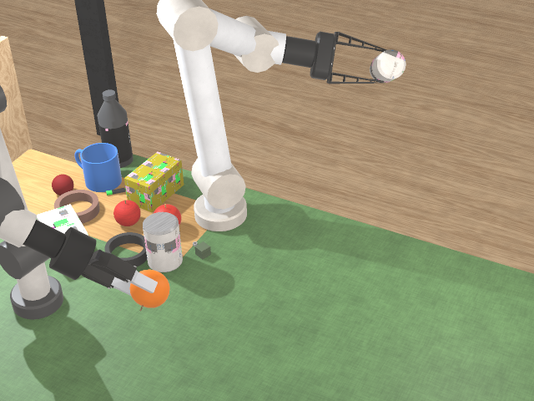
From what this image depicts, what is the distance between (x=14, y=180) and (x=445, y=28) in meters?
3.316

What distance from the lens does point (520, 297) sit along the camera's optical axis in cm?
181.5

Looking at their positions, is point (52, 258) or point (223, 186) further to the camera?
point (223, 186)

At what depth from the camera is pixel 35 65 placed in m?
4.377

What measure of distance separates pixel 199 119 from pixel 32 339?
547 millimetres

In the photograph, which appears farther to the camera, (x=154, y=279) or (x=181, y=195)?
(x=181, y=195)

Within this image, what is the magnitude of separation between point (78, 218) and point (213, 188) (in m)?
0.300

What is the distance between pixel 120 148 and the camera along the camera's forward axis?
85.82 inches

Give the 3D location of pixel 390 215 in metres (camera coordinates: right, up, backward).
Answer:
(0.460, -0.058, -3.378)

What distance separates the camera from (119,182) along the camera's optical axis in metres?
2.154

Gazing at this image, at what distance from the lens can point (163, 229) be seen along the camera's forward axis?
1.843 m

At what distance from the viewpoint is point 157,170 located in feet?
6.807

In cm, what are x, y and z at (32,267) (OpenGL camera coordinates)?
(-45.0, -12.9, -173.4)

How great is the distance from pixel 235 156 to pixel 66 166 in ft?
5.049

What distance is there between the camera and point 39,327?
1.784m

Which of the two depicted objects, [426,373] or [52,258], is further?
[426,373]

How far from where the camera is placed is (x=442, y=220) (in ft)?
10.977
